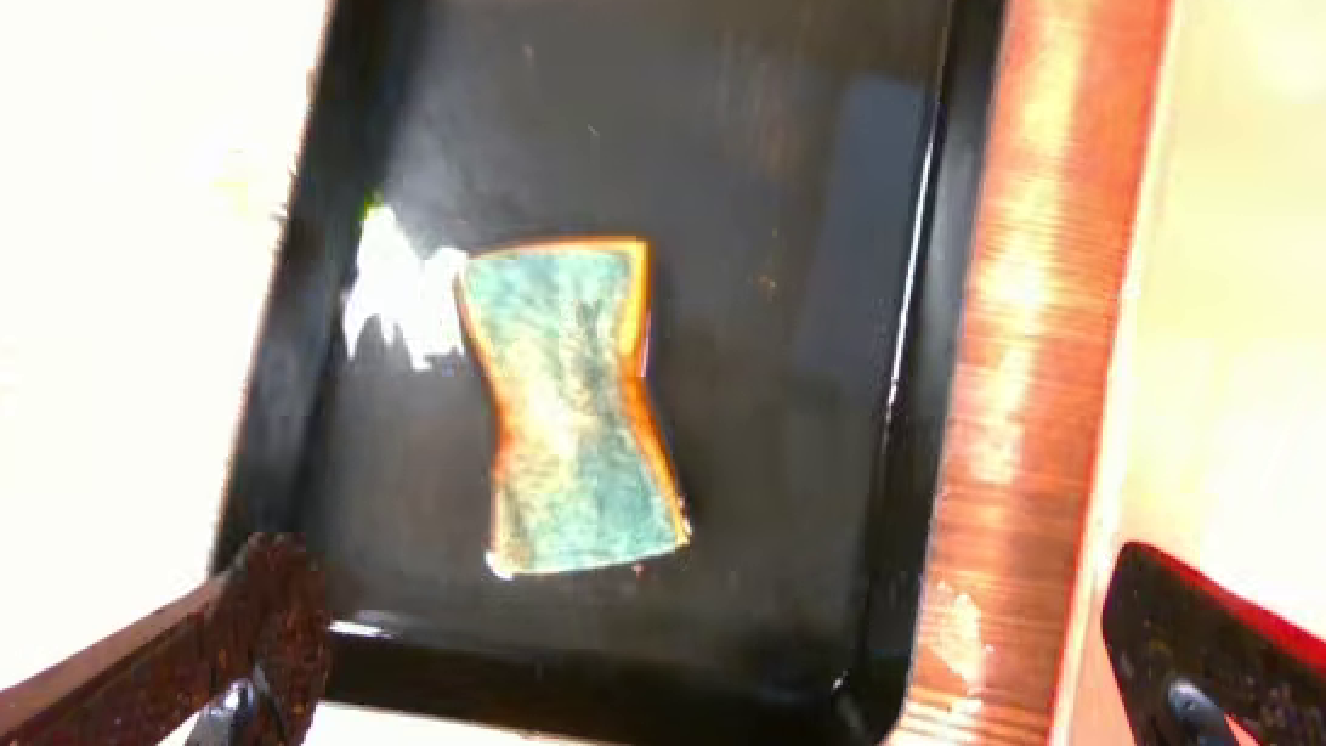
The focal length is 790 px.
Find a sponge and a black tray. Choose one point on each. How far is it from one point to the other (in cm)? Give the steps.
Sponge: at (574, 407), depth ≈ 24.4 cm
Black tray: at (664, 69), depth ≈ 25.7 cm
Gap in the image plane ≈ 11.2 cm
Depth gap = 25.7 - 24.4 = 1.3 cm
Distance = √(gap in the image plane² + depth gap²) = √(11.2² + 1.3²) = 11.3 cm
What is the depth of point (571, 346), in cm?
24.2
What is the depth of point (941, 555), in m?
0.252
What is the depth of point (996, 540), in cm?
25.4
